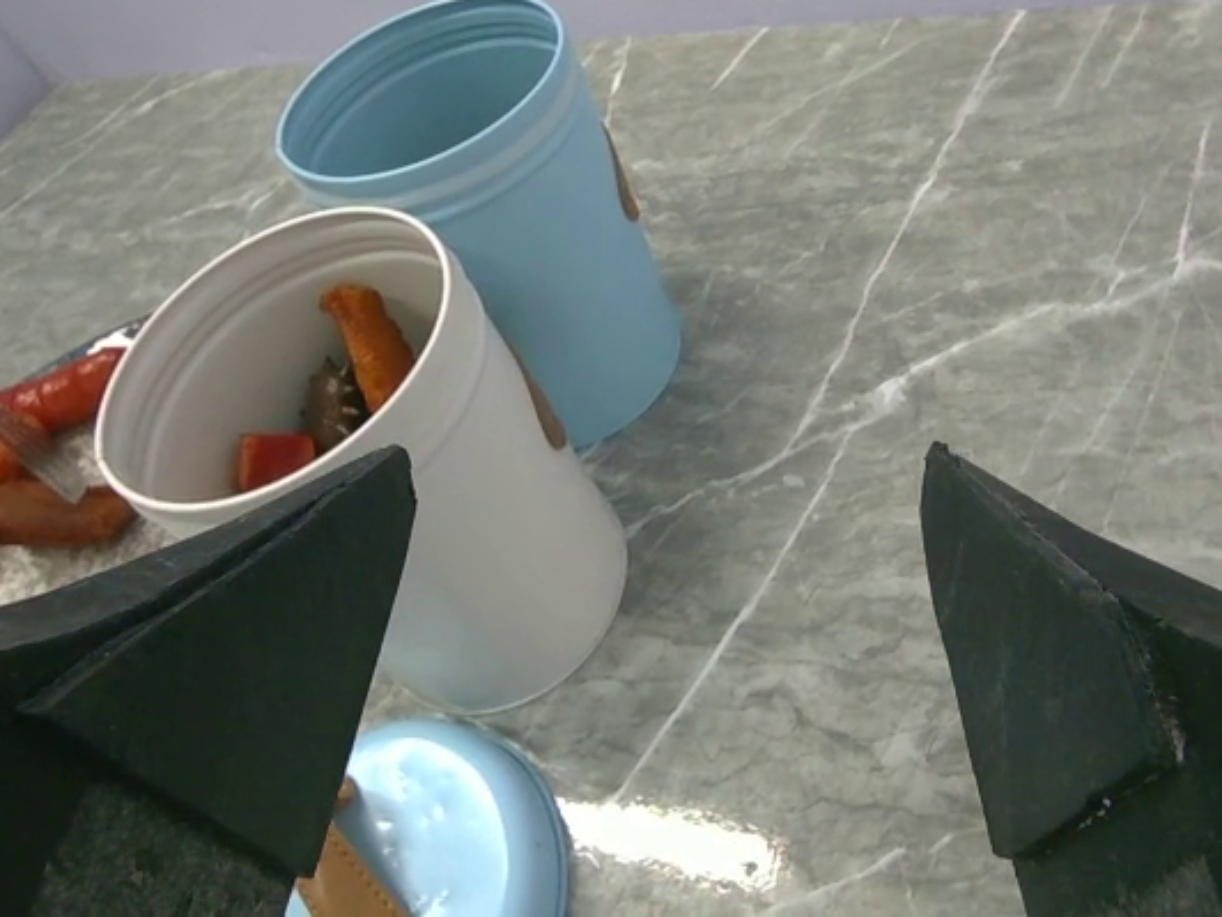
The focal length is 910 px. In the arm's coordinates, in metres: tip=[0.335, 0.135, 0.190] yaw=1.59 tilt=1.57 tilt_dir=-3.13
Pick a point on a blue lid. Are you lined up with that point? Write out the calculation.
Blue lid: at (453, 819)
Where the gripper would land if it went straight down: (826, 779)
Error right in the picture ≈ -0.114 m
Error up in the picture ≈ -0.012 m
Picture right, in the arm's axes = (cos(yaw), sin(yaw)) = (cos(1.59), sin(1.59)) = (-0.019, 1.000)
Picture up, in the arm's axes = (-sin(yaw), cos(yaw)) = (-1.000, -0.019)
Move = error right * picture right + error up * picture up = -0.114 * (-0.019, 1.000) + (-0.012) * (-1.000, -0.019) = (0.014, -0.114) m
New position = tip + move = (0.335, 0.135) + (0.014, -0.114) = (0.349, 0.021) m
Length of the move = sqrt(0.014^2 + (-0.114)^2) = 0.115 m
Lined up (within 0.02 m)? 0.115 >= 0.02, so no
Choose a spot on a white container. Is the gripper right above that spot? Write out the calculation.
White container: at (515, 566)
Where the gripper would land if it went straight down: (826, 779)
Error right in the picture ≈ -0.083 m
Error up in the picture ≈ 0.050 m
Picture right, in the arm's axes = (cos(yaw), sin(yaw)) = (cos(1.59), sin(1.59)) = (-0.019, 1.000)
Picture up, in the arm's axes = (-sin(yaw), cos(yaw)) = (-1.000, -0.019)
Move = error right * picture right + error up * picture up = -0.083 * (-0.019, 1.000) + 0.050 * (-1.000, -0.019) = (-0.048, -0.084) m
New position = tip + move = (0.335, 0.135) + (-0.048, -0.084) = (0.287, 0.051) m
Length of the move = sqrt((-0.048)^2 + (-0.084)^2) = 0.097 m
Lined up (within 0.02 m)? 0.097 >= 0.02, so no
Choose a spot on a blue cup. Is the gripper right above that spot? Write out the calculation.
Blue cup: at (453, 118)
Where the gripper would land if it went straight down: (826, 779)
Error right in the picture ≈ -0.116 m
Error up in the picture ≈ 0.232 m
Picture right, in the arm's axes = (cos(yaw), sin(yaw)) = (cos(1.59), sin(1.59)) = (-0.019, 1.000)
Picture up, in the arm's axes = (-sin(yaw), cos(yaw)) = (-1.000, -0.019)
Move = error right * picture right + error up * picture up = -0.116 * (-0.019, 1.000) + 0.232 * (-1.000, -0.019) = (-0.230, -0.120) m
New position = tip + move = (0.335, 0.135) + (-0.230, -0.120) = (0.105, 0.015) m
Length of the move = sqrt((-0.230)^2 + (-0.120)^2) = 0.259 m
Lined up (within 0.02 m)? 0.259 >= 0.02, so no
